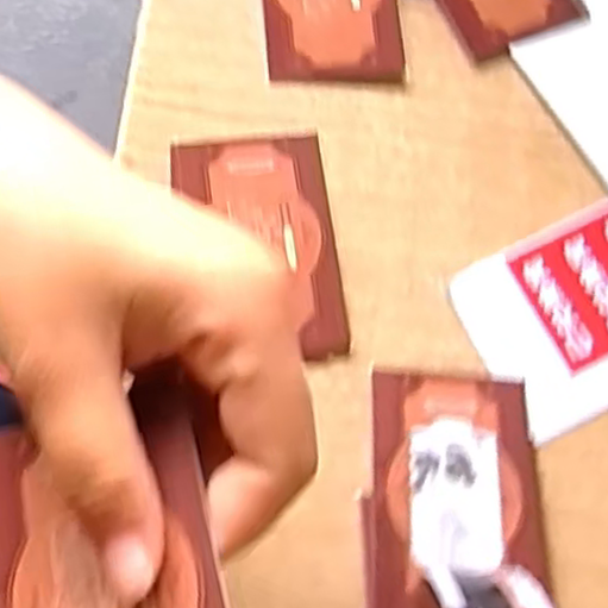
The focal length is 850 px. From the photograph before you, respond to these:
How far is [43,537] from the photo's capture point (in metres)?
0.19

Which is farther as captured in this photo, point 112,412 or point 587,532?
point 587,532

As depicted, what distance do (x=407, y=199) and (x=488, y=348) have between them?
0.06m

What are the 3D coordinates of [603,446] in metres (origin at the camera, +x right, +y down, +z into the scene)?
(0.103, 0.048, 0.312)

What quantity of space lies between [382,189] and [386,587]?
137 millimetres

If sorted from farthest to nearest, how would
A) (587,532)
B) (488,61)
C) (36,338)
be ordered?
(488,61) > (587,532) > (36,338)

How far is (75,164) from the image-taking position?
19.0cm

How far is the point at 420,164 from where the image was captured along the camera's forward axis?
325 mm

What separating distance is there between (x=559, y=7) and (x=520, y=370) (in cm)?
15.0

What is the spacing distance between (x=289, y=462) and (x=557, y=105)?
0.714ft

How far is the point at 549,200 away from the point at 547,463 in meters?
0.10

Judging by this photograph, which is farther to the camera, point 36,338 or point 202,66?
point 202,66

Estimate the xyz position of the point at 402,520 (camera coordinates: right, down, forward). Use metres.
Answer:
(0.031, 0.070, 0.293)

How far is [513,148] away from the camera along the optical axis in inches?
13.07

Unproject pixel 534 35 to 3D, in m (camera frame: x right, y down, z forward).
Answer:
(0.093, -0.109, 0.340)

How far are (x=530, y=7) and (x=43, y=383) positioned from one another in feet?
0.86

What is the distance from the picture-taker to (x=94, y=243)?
0.18 metres

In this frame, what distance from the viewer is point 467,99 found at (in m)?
0.33

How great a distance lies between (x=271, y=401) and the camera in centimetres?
17.9

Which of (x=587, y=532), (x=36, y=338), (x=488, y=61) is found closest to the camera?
(x=36, y=338)

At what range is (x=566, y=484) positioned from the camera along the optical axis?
0.31m

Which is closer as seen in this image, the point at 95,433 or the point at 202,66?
the point at 95,433

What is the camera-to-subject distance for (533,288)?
1.052ft
